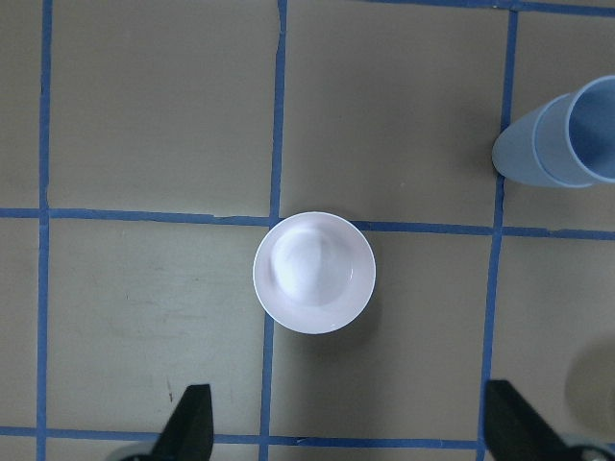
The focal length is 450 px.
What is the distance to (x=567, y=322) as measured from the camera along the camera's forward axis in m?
0.488

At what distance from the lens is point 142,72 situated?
461 mm

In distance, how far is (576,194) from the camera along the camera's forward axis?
480mm

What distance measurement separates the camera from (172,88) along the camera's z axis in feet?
1.519

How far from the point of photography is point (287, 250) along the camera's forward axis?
47.2 cm

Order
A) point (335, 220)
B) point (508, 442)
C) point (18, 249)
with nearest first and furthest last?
1. point (508, 442)
2. point (335, 220)
3. point (18, 249)

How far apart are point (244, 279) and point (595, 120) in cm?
36.3

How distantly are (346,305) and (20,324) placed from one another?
34.7 centimetres

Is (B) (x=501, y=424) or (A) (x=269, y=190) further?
(A) (x=269, y=190)

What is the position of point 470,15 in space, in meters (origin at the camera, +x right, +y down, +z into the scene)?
(0.168, -0.227, 0.466)

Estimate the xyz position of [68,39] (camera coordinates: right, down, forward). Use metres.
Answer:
(-0.249, -0.198, 0.457)

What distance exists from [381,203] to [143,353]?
0.303 metres

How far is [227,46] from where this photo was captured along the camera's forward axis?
1.516 ft

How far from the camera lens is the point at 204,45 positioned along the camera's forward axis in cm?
46.1

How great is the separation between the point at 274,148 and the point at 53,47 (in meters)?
0.249

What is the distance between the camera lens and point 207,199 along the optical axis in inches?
18.54

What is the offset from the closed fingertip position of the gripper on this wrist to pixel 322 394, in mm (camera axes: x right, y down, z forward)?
(1, 119, 326)

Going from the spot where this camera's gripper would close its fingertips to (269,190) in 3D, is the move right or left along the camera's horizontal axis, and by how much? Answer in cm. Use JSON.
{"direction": "left", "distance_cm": 5.5}

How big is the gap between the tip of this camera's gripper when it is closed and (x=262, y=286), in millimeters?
293

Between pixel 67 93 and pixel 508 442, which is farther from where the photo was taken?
pixel 67 93

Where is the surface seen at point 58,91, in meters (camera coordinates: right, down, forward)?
(-0.261, -0.146, 0.460)

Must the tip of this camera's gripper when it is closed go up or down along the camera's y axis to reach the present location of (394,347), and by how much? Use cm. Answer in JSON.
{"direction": "down", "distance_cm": 6.8}

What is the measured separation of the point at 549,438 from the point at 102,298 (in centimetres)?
45.9

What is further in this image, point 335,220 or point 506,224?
point 506,224

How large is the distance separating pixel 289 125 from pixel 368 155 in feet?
0.291

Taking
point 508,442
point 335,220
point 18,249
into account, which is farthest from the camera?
point 18,249

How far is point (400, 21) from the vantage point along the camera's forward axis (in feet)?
1.524
